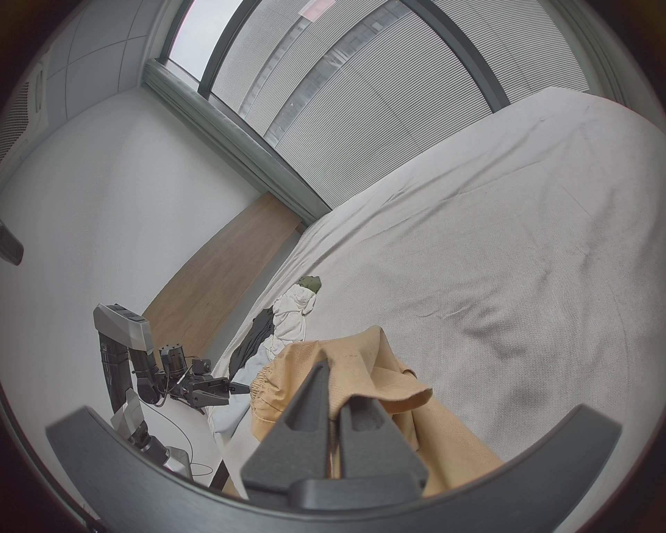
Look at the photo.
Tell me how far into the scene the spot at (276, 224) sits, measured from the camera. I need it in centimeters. about 136.8 cm
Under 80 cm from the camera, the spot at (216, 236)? no
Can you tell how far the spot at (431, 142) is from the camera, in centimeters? about 87.0 cm
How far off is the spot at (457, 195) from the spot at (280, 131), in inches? about 53.7 in
